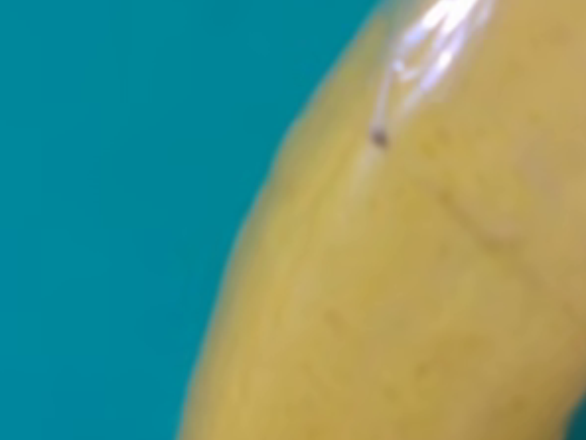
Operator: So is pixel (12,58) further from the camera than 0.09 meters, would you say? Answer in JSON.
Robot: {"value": true}
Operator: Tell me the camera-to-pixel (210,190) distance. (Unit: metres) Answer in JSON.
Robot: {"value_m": 0.225}
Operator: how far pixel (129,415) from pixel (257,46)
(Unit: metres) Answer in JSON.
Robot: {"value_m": 0.073}
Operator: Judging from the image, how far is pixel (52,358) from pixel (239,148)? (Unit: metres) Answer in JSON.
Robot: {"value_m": 0.052}
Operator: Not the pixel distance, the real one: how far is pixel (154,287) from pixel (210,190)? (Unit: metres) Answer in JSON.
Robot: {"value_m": 0.021}
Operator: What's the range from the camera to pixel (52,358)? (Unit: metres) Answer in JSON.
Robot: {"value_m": 0.222}
